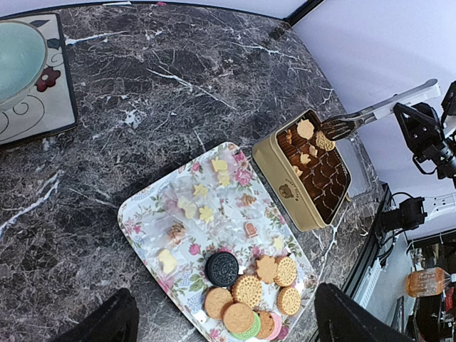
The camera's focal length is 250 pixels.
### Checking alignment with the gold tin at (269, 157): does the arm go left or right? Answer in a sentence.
That's right.

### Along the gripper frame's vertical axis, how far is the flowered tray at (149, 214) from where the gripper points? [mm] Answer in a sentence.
Go 69mm down.

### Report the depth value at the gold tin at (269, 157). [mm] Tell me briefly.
Somewhere near 383mm.

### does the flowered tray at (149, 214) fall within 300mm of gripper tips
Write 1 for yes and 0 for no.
1

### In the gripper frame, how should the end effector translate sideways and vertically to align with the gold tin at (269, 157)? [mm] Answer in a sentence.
Go 72mm to the right and 47mm down.

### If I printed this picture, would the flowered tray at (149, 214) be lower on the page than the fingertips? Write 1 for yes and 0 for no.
0.

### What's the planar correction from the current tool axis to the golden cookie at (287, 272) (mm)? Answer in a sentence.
Move 98mm to the right and 196mm down.

